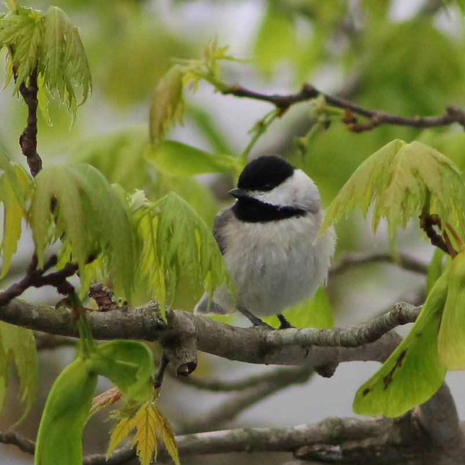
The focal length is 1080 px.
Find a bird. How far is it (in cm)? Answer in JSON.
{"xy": [271, 242], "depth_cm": 49.4}
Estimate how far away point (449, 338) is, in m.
0.297
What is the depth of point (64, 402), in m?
0.313
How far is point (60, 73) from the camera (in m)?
0.318
